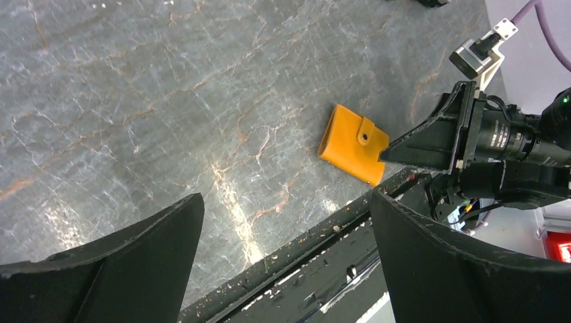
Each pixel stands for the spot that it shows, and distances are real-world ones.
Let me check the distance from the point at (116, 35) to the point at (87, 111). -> approx 75 millimetres
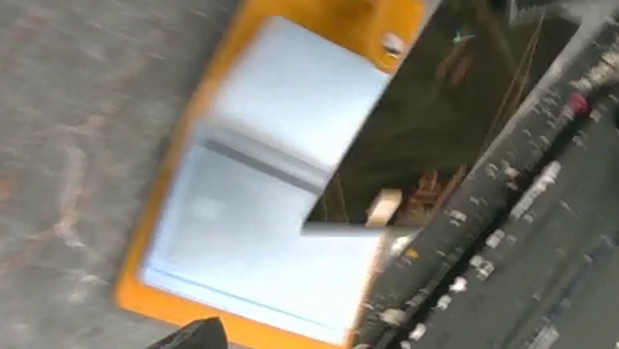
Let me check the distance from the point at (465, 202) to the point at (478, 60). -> approx 207 millimetres
